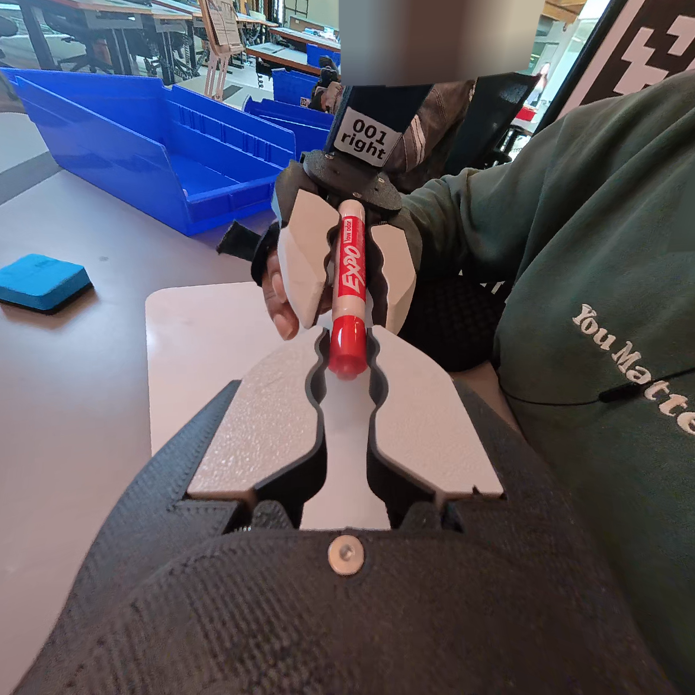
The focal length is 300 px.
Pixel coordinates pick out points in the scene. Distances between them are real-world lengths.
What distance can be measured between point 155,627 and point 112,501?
0.597 ft

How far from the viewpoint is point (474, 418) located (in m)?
0.081

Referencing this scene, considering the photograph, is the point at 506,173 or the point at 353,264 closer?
the point at 353,264

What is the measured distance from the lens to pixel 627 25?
0.495 meters

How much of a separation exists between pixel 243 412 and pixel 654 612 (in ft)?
0.869

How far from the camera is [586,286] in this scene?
0.248 metres

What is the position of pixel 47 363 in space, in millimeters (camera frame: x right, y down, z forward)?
(-227, 12, 227)

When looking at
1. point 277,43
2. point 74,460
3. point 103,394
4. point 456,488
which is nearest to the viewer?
point 456,488

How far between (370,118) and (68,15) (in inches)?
140.74

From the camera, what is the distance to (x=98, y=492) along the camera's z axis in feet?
0.583

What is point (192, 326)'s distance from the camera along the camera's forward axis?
0.280 metres

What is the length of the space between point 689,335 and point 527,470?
0.211 meters

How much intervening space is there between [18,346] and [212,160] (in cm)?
44.5

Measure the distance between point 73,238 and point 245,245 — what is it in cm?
26.9

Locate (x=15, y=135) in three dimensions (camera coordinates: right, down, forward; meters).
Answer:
(-0.529, -0.338, 0.480)

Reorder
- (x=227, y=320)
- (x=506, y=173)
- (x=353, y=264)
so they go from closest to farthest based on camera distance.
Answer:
1. (x=353, y=264)
2. (x=227, y=320)
3. (x=506, y=173)

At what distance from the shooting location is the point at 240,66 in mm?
4612

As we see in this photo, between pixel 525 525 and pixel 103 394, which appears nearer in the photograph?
pixel 525 525

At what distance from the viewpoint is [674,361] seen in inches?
7.44

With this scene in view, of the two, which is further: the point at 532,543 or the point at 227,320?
the point at 227,320

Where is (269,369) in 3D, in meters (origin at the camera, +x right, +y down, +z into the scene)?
(-0.026, 0.007, 0.099)

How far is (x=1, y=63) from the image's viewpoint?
8.410ft

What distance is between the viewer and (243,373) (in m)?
0.256
